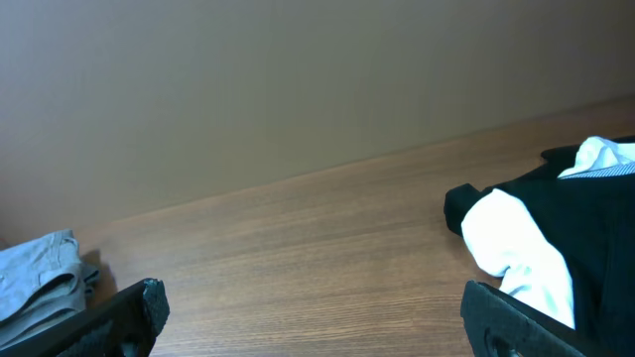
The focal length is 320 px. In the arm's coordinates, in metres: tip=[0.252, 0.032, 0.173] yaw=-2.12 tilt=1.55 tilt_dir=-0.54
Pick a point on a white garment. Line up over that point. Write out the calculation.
White garment: at (510, 248)
Spot straight below the gripper: below the picture
Offset right in the picture: about 0.133 m
Offset up in the picture: about 0.164 m
Picture right, in the arm's axes = (cos(yaw), sin(yaw)) = (cos(-2.12), sin(-2.12)) = (-0.522, -0.853)
Picture up, in the arm's axes = (-sin(yaw), cos(yaw)) = (0.853, -0.522)
Move = offset right * picture right + offset up * picture up = 0.133 * (-0.522, -0.853) + 0.164 * (0.853, -0.522) = (0.070, -0.199) m
New position = tip + move = (0.252, 0.032) + (0.070, -0.199) = (0.322, -0.167) m
Distance to move = sqrt(0.070^2 + (-0.199)^2) = 0.211 m
Lined up already (within 0.02 m)? 0.211 >= 0.02, so no
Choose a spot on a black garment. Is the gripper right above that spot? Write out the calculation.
Black garment: at (580, 208)
Spot straight below the gripper: below the picture
Offset right in the picture: about 0.223 m
Offset up in the picture: about 0.208 m
Picture right, in the arm's axes = (cos(yaw), sin(yaw)) = (cos(-2.12), sin(-2.12)) = (-0.522, -0.853)
Picture up, in the arm's axes = (-sin(yaw), cos(yaw)) = (0.853, -0.522)
Move = offset right * picture right + offset up * picture up = 0.223 * (-0.522, -0.853) + 0.208 * (0.853, -0.522) = (0.061, -0.299) m
New position = tip + move = (0.252, 0.032) + (0.061, -0.299) = (0.313, -0.267) m
Distance to move = sqrt(0.061^2 + (-0.299)^2) = 0.305 m
Lined up (within 0.02 m)? 0.305 >= 0.02, so no
